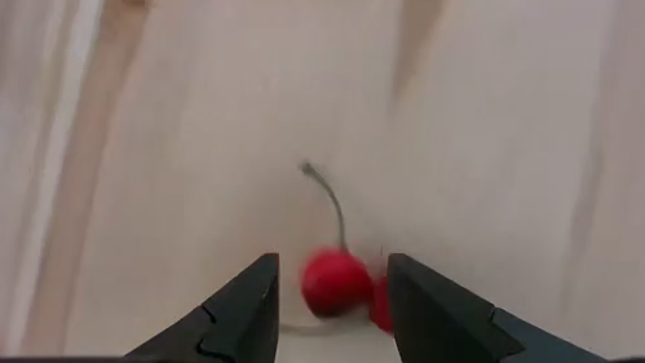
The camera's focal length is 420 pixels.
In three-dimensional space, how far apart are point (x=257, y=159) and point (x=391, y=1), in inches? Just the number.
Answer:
2.9
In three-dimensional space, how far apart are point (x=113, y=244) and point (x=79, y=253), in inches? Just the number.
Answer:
0.5
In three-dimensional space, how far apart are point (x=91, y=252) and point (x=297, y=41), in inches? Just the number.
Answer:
4.0
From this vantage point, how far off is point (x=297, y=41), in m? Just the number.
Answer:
0.147
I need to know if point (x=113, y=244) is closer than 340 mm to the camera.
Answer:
Yes.
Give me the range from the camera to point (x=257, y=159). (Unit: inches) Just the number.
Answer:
5.7
